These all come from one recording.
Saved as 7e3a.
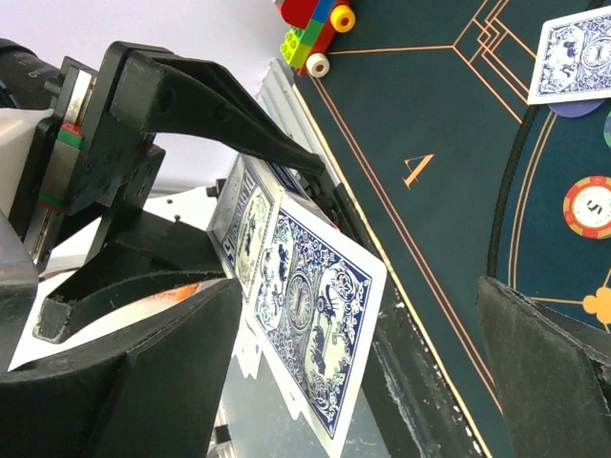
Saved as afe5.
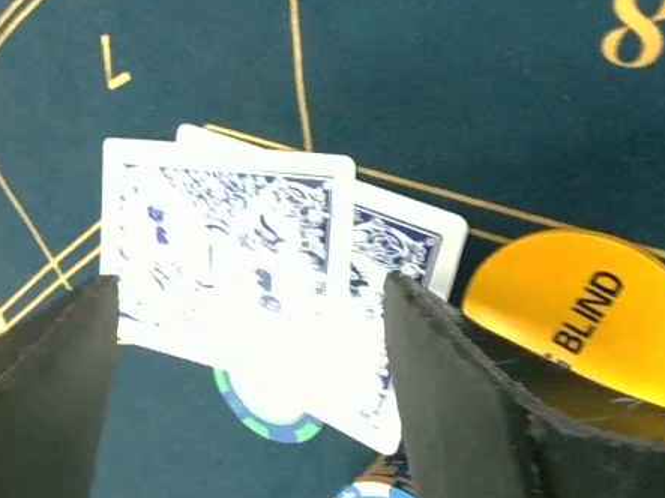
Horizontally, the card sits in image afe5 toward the left.
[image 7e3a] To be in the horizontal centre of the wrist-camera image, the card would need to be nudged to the left.
